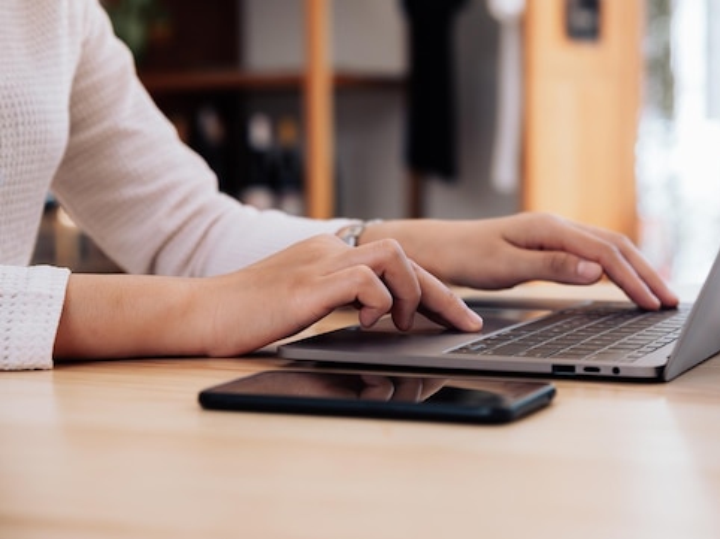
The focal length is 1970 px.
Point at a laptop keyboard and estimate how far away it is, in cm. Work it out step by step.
Pixel: (584, 335)
Edge pixels: (453, 350), (683, 323)
Span in pixels = sqrt((683 - 453)^2 + (350 - 323)^2) = 232 px
True span: about 12.6 cm
Distance = focal length * true span / span in pixels = 1970 * 12.6 / 232 = 107.0 cm
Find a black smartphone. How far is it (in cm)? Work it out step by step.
Pixel: (381, 394)
Edge pixels: (202, 391), (551, 397)
Span in pixels = sqrt((551 - 202)^2 + (397 - 391)^2) = 349 px
True span: about 15.6 cm
Distance = focal length * true span / span in pixels = 1970 * 15.6 / 349 = 88.1 cm
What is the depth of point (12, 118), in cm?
124.6
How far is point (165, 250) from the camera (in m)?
1.432
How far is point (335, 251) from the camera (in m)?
1.053
